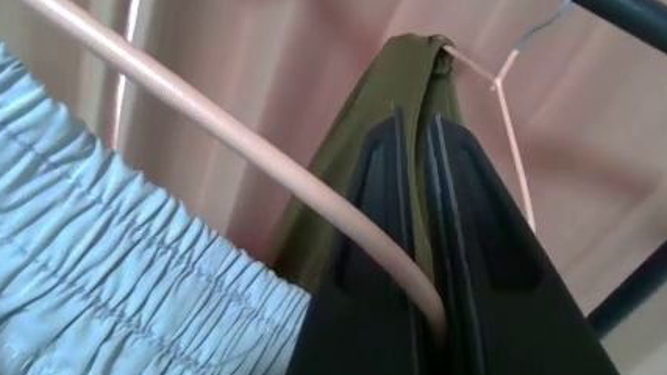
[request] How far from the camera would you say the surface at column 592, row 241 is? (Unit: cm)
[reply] About 54.5 cm
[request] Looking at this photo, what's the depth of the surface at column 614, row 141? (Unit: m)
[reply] About 0.464 m
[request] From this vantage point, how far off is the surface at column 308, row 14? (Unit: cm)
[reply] About 54.3 cm
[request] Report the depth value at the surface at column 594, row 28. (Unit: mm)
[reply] About 414 mm
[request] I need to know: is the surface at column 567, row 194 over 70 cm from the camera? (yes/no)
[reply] No
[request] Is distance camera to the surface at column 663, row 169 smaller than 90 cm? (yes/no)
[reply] Yes
